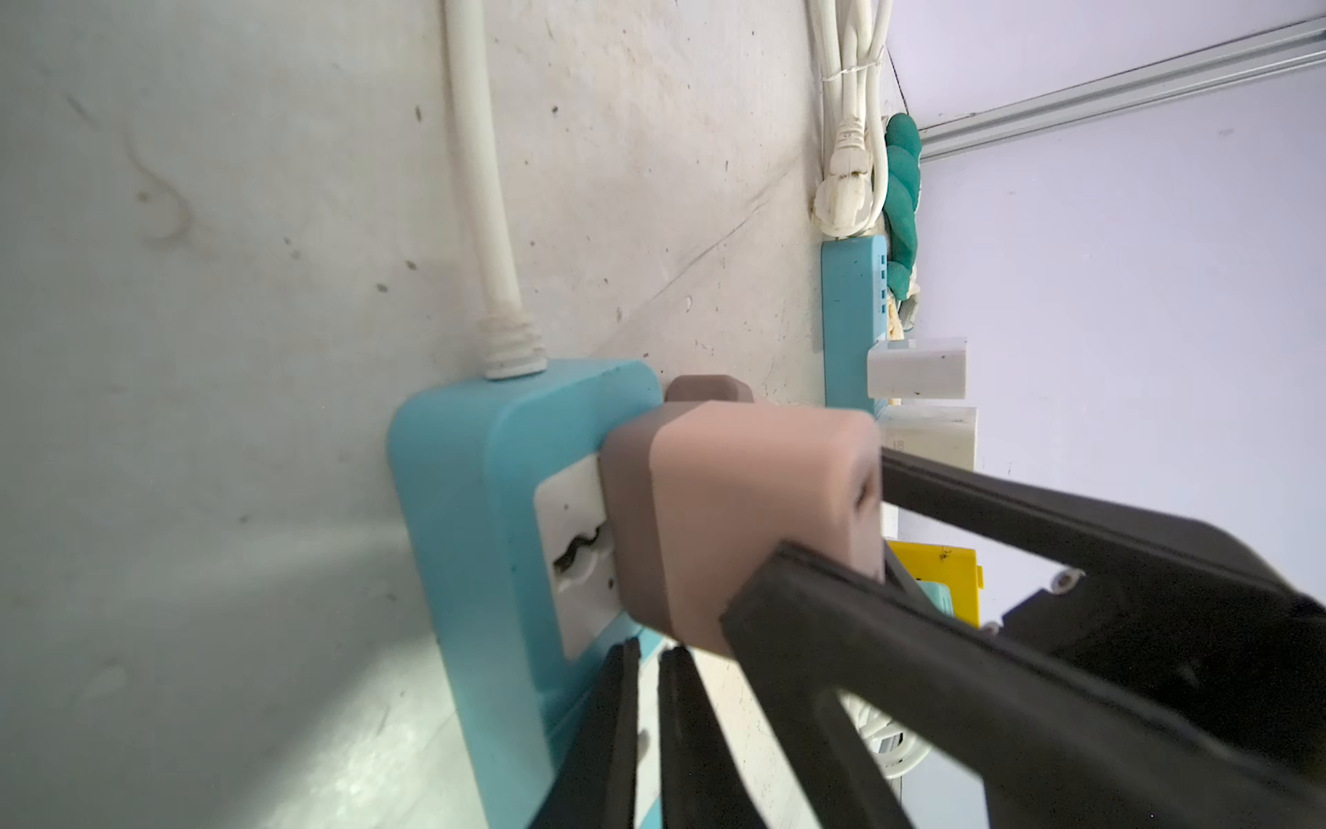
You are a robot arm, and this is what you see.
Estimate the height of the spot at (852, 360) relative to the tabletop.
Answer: It's 1.8 centimeters up.
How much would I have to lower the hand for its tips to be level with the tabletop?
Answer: I'd estimate 4.0 centimeters.
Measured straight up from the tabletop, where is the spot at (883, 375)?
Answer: Its height is 4.1 centimeters.
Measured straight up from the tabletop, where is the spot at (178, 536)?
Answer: Its height is 0.0 centimeters.
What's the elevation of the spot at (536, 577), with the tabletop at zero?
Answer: It's 3.1 centimeters up.
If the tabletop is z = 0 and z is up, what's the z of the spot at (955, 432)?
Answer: It's 7.8 centimeters up.
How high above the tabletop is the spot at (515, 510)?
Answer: Its height is 3.1 centimeters.
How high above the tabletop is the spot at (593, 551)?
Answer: It's 3.1 centimeters up.
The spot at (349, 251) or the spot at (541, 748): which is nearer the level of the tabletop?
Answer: It's the spot at (349, 251).
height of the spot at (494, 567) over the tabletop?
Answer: Its height is 2.7 centimeters.
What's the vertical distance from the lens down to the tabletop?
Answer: It's 9.3 centimeters up.
